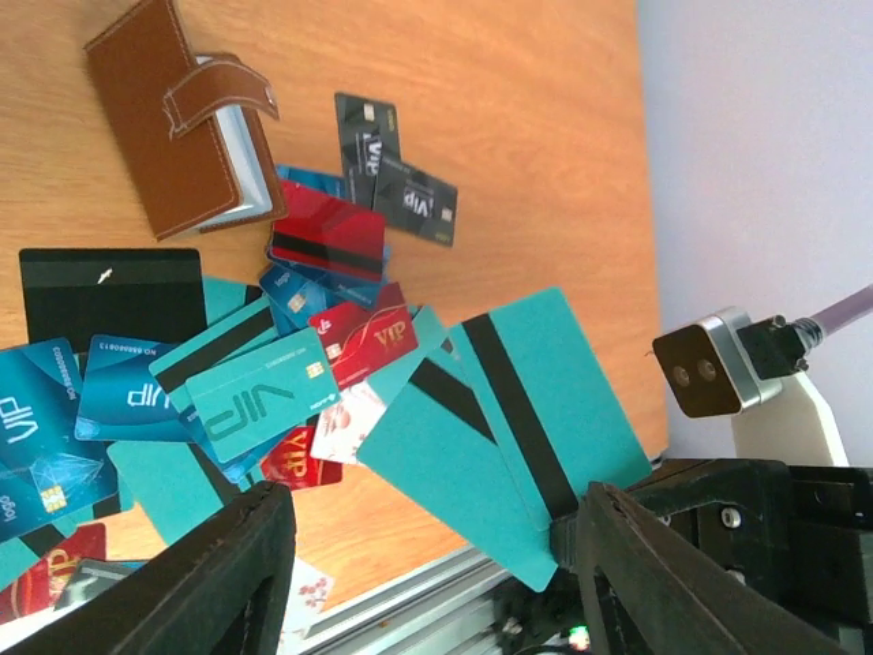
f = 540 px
When the black card at (x=416, y=204) and the blue card at (x=56, y=474) are slid together sideways, which edge of the blue card at (x=56, y=474) makes contact, left or right?
=> Right.
If the photo were rotated 180 degrees, which side of the blue card at (x=56, y=474) would the red VIP card at (x=362, y=340) be on, left or right?
=> Left.
